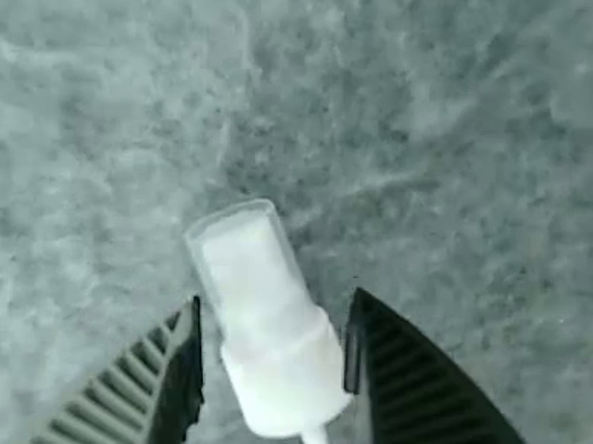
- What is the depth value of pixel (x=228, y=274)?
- 0.118 metres
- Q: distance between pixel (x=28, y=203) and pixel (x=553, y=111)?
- 0.101 metres
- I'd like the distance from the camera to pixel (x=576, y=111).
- 0.134 metres
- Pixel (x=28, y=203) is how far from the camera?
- 0.129 metres
